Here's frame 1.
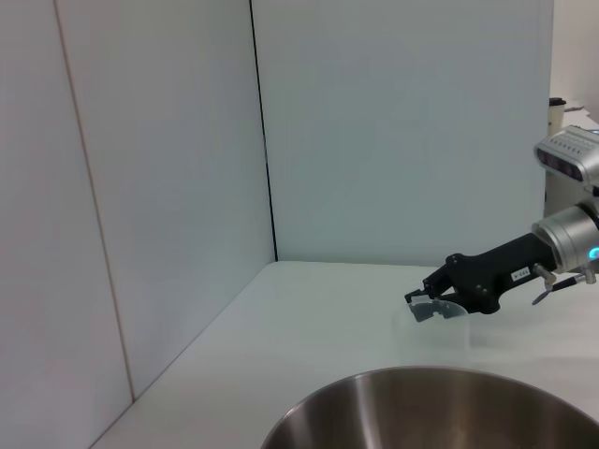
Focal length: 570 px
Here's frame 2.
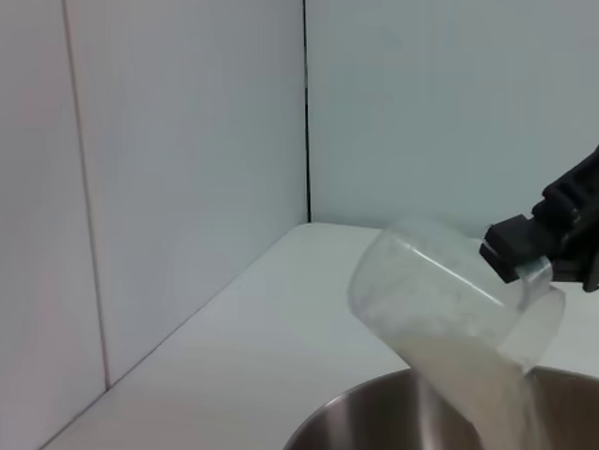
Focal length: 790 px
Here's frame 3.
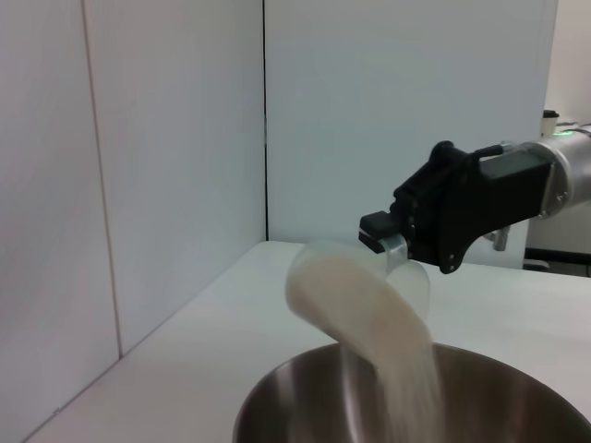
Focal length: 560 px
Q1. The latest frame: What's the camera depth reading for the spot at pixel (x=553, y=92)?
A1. 225.0 cm or so.

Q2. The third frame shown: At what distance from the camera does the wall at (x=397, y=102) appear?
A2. Roughly 78.7 cm from the viewpoint.

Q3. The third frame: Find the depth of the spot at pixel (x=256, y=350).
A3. 59.8 cm from the camera.

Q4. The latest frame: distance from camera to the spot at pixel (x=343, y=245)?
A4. About 88.1 cm from the camera.

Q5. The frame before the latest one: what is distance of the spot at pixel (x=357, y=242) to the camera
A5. Looks like 85.3 cm.

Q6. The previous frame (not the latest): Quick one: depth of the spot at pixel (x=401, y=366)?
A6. It's 60.9 cm away.

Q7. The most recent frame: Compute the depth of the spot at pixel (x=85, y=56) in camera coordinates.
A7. About 46.6 cm from the camera.

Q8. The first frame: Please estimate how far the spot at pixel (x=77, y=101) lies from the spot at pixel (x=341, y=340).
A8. About 37.6 cm apart.

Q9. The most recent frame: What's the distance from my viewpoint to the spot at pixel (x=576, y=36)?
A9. Depth: 216.1 cm.

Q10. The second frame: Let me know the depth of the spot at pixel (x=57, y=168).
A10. I'd say 49.5 cm.

